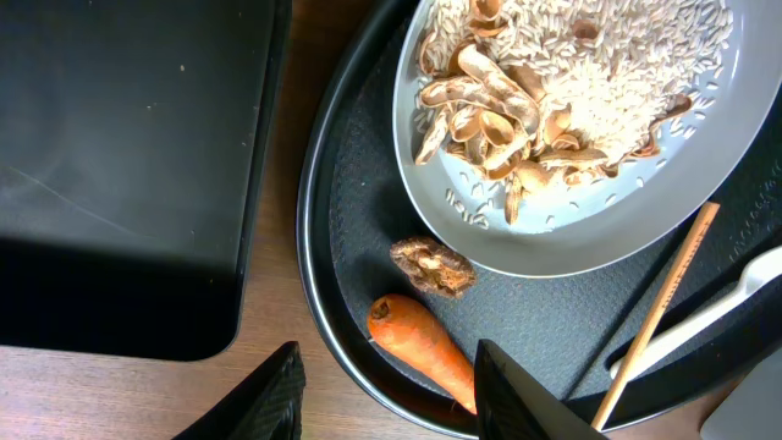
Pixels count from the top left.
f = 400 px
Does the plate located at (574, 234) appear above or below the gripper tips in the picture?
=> above
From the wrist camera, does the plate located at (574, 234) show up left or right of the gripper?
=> right
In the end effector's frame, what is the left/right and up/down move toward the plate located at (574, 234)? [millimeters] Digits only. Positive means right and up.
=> 108, -37
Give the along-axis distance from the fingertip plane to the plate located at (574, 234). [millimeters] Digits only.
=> 134
